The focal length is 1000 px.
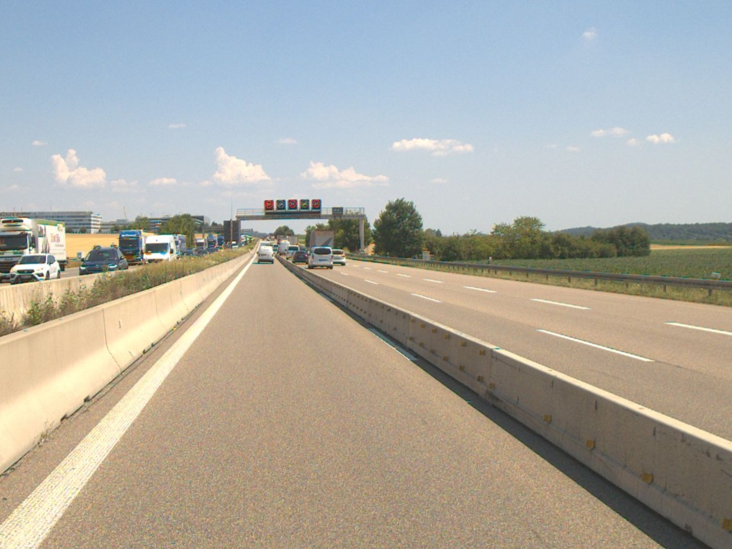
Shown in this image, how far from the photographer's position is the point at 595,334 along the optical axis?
19886 millimetres

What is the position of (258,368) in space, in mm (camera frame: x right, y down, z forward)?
(-1411, 1178, 13098)

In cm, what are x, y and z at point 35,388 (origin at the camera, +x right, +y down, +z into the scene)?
(-276, 92, 822)

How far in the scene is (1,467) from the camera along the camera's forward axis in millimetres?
6558

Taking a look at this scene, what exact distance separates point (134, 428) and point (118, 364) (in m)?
3.76

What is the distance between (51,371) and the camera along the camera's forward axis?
889cm

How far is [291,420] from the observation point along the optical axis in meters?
9.18

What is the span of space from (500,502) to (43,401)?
4.02 m

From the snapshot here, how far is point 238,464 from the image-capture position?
7.13 meters

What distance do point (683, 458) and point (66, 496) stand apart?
3.72 m

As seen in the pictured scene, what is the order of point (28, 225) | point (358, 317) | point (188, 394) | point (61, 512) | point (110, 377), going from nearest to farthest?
point (61, 512), point (188, 394), point (110, 377), point (358, 317), point (28, 225)

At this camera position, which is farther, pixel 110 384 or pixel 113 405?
pixel 110 384

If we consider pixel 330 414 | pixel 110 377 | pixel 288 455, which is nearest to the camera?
pixel 288 455

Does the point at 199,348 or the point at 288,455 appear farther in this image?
the point at 199,348

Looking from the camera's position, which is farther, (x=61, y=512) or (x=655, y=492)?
(x=655, y=492)

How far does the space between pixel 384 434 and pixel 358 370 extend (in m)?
4.74

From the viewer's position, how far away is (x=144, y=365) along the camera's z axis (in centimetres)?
1323

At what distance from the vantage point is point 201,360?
13.9 metres

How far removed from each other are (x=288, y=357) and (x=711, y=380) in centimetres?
566

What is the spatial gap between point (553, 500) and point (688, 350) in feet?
36.5

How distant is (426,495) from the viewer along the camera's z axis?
643cm

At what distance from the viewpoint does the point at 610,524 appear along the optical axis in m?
5.85

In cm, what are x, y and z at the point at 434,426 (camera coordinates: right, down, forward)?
(60, 128, 895)
